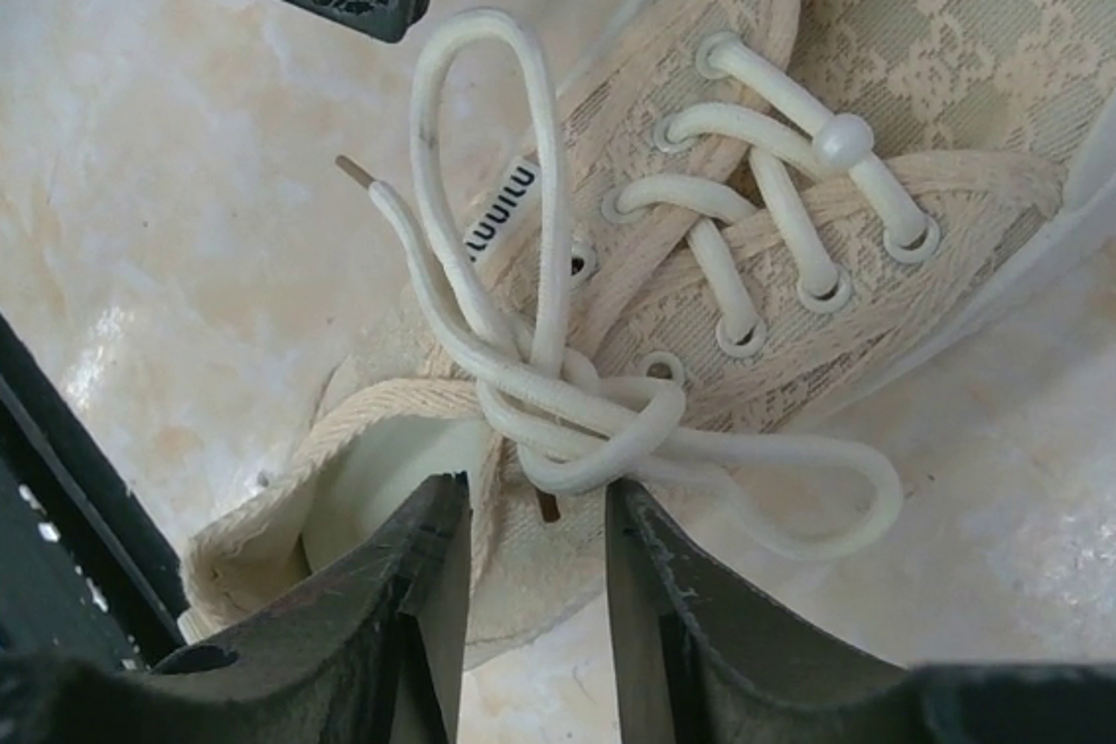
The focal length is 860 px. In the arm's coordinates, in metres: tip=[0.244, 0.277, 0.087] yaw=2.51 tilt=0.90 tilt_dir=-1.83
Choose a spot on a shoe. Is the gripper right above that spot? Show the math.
Shoe: at (708, 271)
Spot straight below the gripper: (538, 489)
Error right in the image ~ 0.028 m
Error up in the image ~ 0.038 m
Image right, in the arm's axes = (cos(yaw), sin(yaw)) = (cos(2.51), sin(2.51)) = (-0.807, 0.590)
Image up, in the arm's axes = (-sin(yaw), cos(yaw)) = (-0.590, -0.807)
Move = error right * image right + error up * image up = 0.028 * (-0.807, 0.590) + 0.038 * (-0.590, -0.807) = (-0.045, -0.014) m
Goal = tip + move = (0.244, 0.277) + (-0.045, -0.014) = (0.199, 0.263) m
Length of the move = sqrt((-0.045)**2 + (-0.014)**2) = 0.047 m
Lined up (within 0.02 m)? 0.047 >= 0.02, so no
